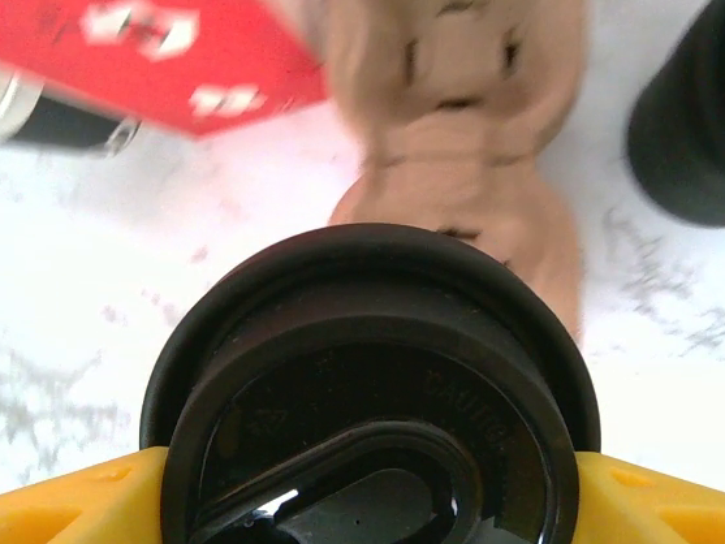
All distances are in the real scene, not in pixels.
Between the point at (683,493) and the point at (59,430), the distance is 41.3 centimetres.
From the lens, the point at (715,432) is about 25.8 centimetres away.
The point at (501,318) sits 9.1 centimetres from the camera.
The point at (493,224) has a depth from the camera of 21.4 centimetres.
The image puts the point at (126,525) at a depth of 7.1 centimetres.
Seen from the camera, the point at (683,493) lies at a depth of 7.2 centimetres.
